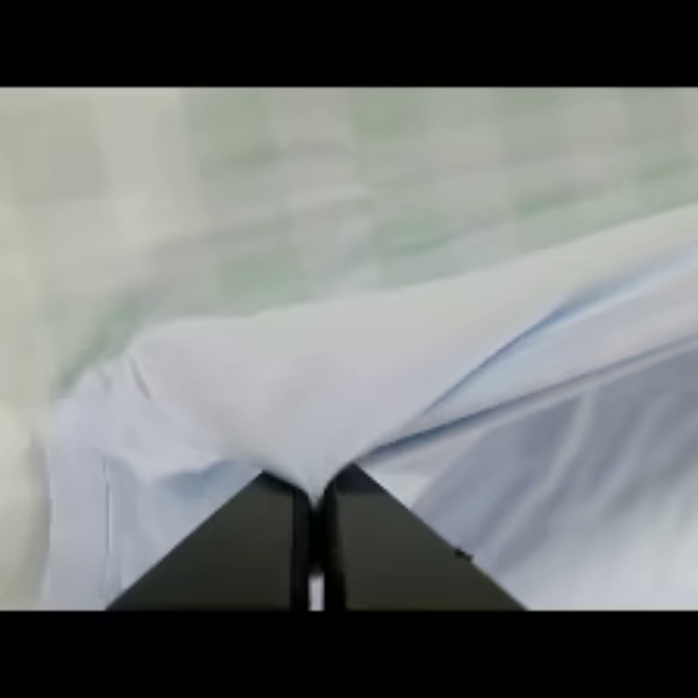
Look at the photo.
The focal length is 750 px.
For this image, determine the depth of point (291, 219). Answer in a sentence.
In this image, the depth of point (291, 219) is roughly 35.0 cm.
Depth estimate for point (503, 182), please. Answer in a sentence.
Point (503, 182) appears at a camera distance of 37.9 cm.
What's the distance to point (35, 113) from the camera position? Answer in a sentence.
Looking through the camera, point (35, 113) is about 32.0 cm away.
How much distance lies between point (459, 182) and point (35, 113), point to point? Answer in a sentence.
Measured in 3D, the distance from point (459, 182) to point (35, 113) is 19.8 cm.
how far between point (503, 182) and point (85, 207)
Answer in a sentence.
Point (503, 182) and point (85, 207) sit about 20.3 cm from each other.
